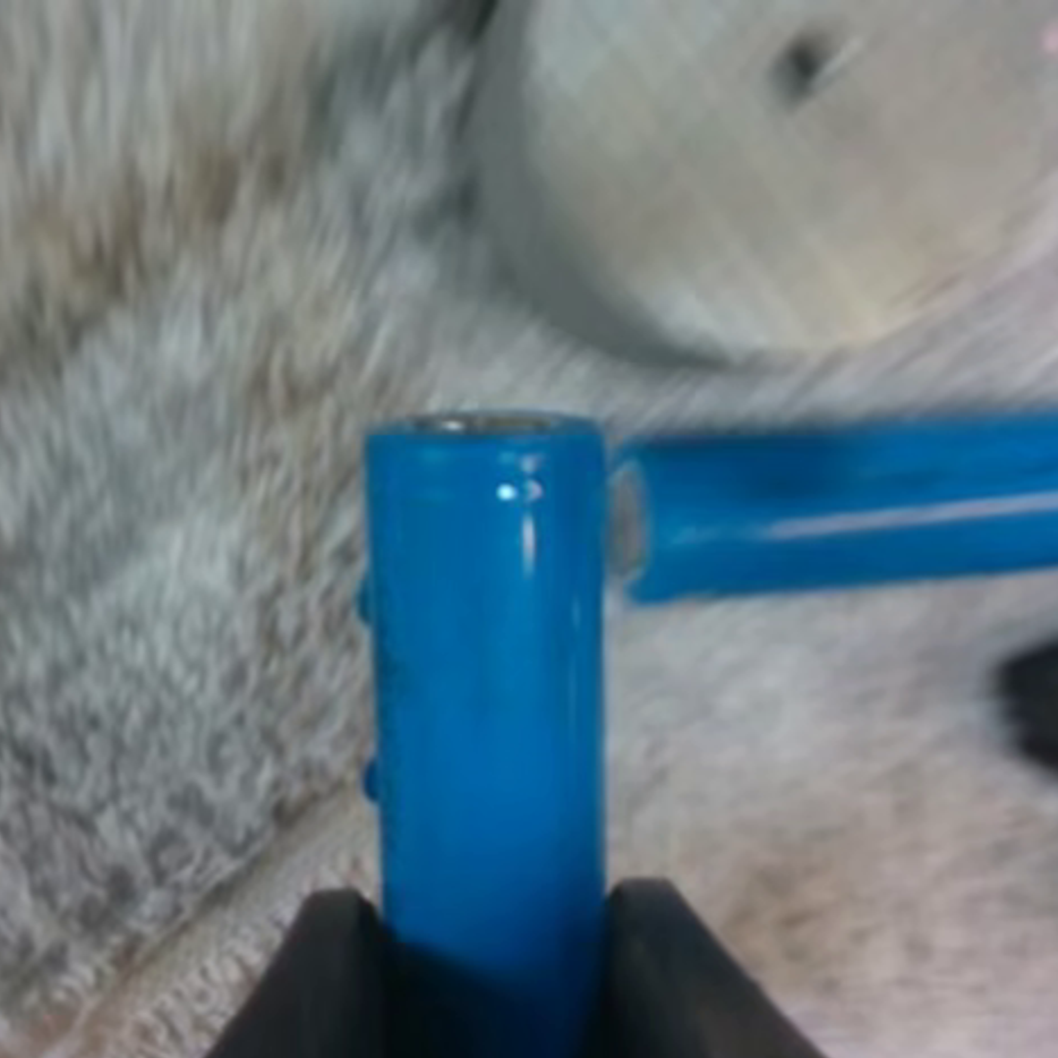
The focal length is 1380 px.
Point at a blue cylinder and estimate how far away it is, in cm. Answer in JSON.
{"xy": [488, 504], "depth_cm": 8.3}
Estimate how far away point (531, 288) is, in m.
0.141
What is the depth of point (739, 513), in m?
0.140
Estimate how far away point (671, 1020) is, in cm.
7.4
